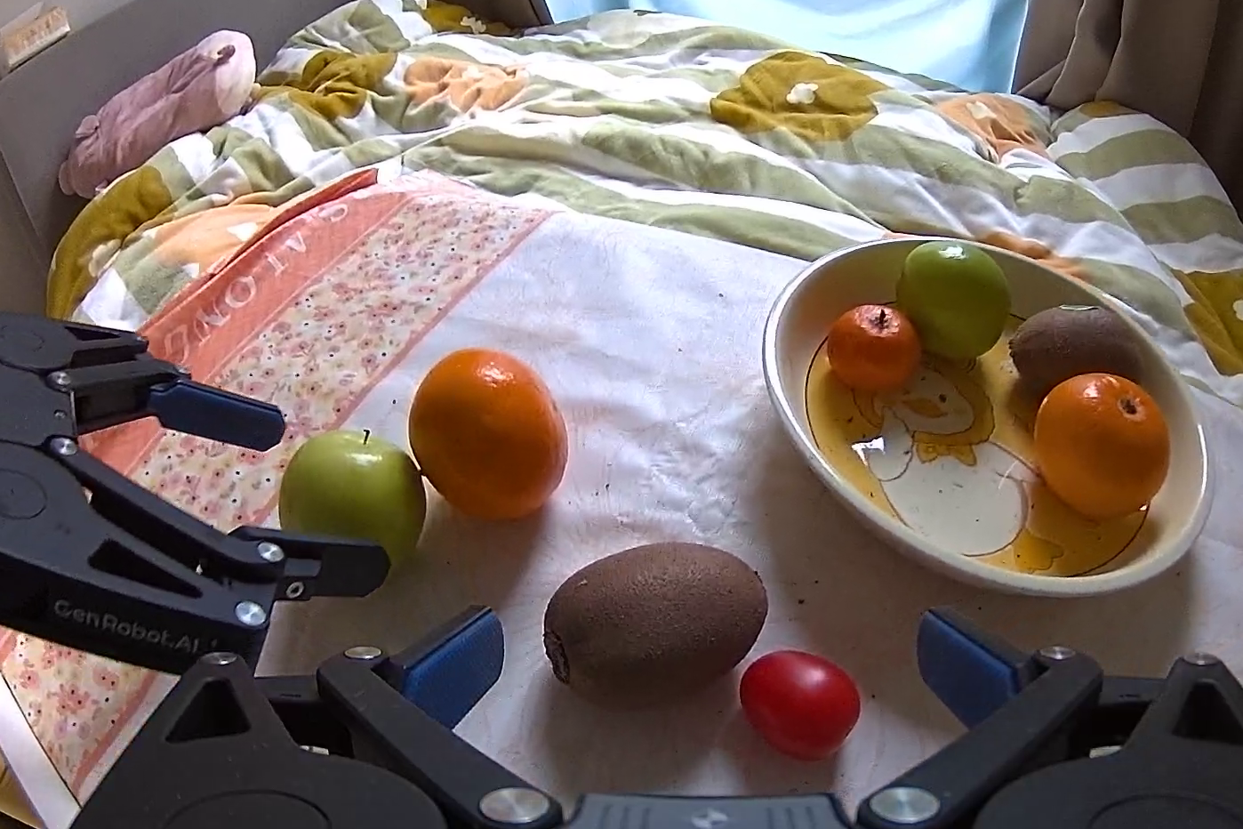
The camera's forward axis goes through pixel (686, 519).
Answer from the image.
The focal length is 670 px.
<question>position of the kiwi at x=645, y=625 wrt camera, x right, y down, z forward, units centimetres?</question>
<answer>(-1.6, 4.6, 17.7)</answer>
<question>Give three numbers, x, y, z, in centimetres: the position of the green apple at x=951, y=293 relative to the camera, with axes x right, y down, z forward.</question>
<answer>(10.5, -7.0, 26.4)</answer>
